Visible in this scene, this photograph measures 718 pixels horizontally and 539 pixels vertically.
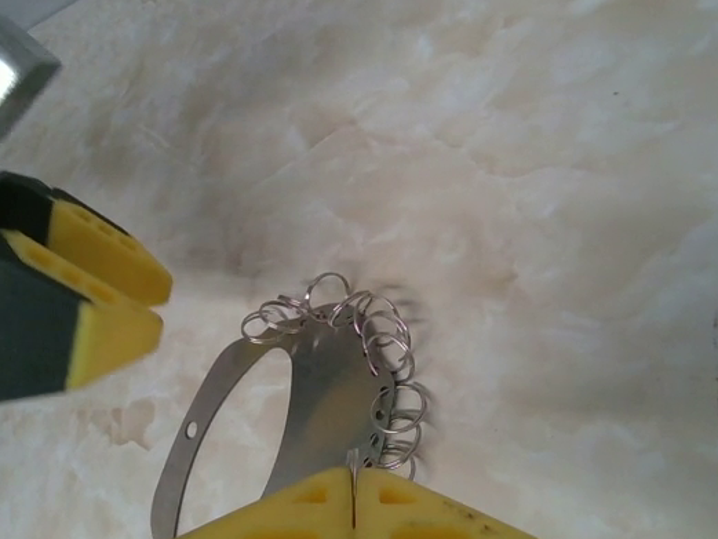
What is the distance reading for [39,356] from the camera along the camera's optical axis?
0.18m

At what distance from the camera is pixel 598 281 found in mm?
192

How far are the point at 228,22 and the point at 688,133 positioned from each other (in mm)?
329

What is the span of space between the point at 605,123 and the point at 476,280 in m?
0.08

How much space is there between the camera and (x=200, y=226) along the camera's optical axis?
0.33m

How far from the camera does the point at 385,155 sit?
0.27m

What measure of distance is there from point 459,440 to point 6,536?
1.005 ft

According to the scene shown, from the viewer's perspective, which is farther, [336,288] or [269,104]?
[269,104]

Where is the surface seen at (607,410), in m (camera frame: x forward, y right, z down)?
(0.175, 0.081, 0.046)

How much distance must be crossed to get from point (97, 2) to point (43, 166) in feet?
0.67

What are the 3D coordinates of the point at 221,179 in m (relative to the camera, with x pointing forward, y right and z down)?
(0.337, -0.085, -0.055)

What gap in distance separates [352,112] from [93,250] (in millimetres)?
148

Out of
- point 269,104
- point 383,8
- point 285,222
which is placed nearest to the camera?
point 285,222

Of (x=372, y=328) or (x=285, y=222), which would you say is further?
(x=285, y=222)

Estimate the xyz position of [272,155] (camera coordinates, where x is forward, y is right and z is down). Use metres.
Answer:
(0.319, -0.051, -0.066)

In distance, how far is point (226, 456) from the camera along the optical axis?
0.25 metres

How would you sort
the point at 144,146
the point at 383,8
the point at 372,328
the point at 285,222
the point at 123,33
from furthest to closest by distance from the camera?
the point at 123,33 > the point at 144,146 > the point at 383,8 > the point at 285,222 > the point at 372,328

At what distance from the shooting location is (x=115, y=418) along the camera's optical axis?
310 mm

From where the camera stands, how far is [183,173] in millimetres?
364

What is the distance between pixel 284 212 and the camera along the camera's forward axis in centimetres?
29.4

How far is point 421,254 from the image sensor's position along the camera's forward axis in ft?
0.78

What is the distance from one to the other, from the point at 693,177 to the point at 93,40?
1.837ft

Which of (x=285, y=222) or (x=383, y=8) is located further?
(x=383, y=8)
